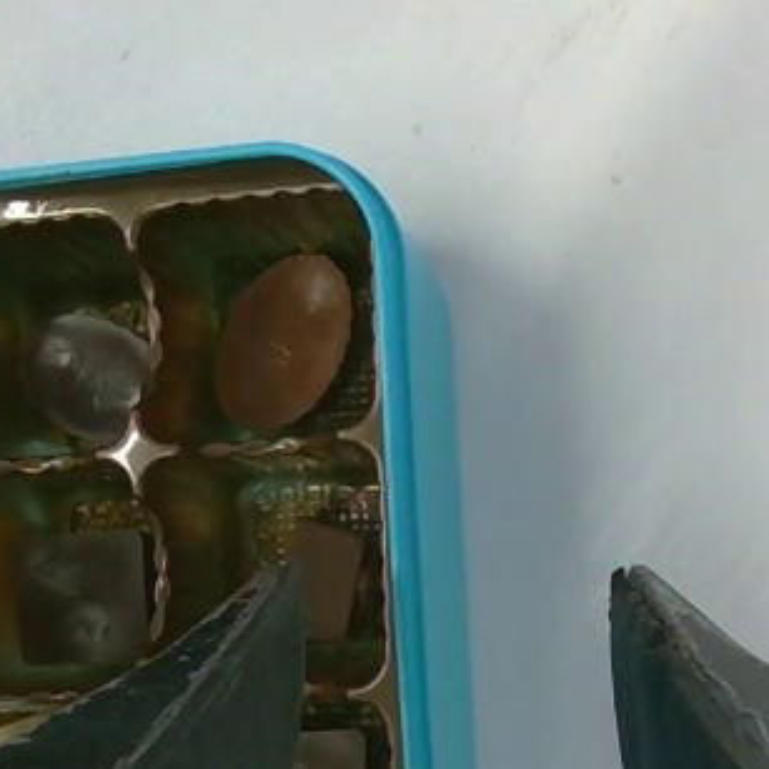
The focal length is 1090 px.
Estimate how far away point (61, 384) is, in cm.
21.2
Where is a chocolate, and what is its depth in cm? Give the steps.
Position in the image: (289, 316)
Edges: (257, 432), (308, 254)
Apparent span = √((308 − 257)² + (432 − 254)²) = 185 px
True span ≈ 3.5 cm
Depth = focal length × true span ÷ apparent span = 1090 × 3.5 ÷ 185 = 20.6 cm
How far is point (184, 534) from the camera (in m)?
0.206
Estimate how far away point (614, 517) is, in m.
0.222
